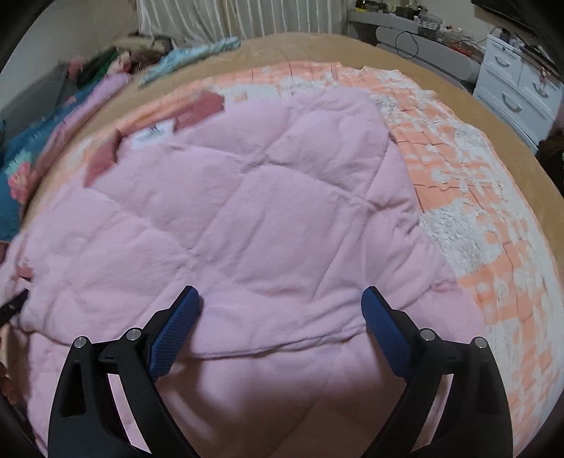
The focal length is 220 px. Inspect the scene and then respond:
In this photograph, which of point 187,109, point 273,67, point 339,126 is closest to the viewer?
point 339,126

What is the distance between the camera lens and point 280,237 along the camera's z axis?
4.48 inches

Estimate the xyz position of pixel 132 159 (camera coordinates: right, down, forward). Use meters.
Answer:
(-0.134, -0.064, 0.153)

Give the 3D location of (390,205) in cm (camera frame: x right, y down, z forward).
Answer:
(6.5, -1.5, 11.6)

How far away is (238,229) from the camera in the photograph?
4.57 inches

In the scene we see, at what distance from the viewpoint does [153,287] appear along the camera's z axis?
0.334 feet

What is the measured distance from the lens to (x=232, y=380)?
0.282ft

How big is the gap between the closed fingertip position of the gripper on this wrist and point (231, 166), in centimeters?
8.5

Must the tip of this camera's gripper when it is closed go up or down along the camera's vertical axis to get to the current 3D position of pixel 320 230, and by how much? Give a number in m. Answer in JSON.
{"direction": "up", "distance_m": 0.037}

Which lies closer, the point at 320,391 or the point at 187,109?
the point at 320,391

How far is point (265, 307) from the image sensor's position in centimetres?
10.2

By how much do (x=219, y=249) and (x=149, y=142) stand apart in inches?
9.25

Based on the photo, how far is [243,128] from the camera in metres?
0.14

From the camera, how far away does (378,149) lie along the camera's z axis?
12.9 centimetres

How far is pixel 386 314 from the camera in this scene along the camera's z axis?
0.08 meters

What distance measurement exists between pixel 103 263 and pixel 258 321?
0.10 meters

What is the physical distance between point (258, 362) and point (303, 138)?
5.31 inches

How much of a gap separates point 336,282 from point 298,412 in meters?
0.07

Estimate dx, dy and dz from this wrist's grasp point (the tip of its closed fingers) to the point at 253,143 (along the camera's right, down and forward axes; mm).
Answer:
(-20, -96, 10)

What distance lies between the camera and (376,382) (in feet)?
0.27

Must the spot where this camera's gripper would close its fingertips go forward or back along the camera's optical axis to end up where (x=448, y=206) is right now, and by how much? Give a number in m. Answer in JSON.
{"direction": "forward", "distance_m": 0.021}

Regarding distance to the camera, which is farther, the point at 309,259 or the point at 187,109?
the point at 187,109

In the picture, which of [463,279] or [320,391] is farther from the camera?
[463,279]

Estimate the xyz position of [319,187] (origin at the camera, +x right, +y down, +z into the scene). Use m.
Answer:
(0.023, -0.026, 0.123)

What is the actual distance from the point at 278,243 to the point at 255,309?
36 mm

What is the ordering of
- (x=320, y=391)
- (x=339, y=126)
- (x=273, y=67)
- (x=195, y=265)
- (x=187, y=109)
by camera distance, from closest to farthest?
(x=320, y=391), (x=195, y=265), (x=339, y=126), (x=187, y=109), (x=273, y=67)

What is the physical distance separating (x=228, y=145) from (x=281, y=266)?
92 mm
